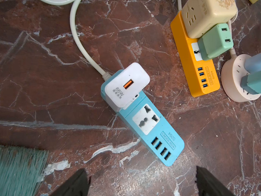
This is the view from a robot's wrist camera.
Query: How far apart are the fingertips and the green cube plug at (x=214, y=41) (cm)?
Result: roughly 22.6 centimetres
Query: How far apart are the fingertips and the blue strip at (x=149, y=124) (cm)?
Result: roughly 10.0 centimetres
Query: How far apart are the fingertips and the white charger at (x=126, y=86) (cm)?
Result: roughly 8.3 centimetres
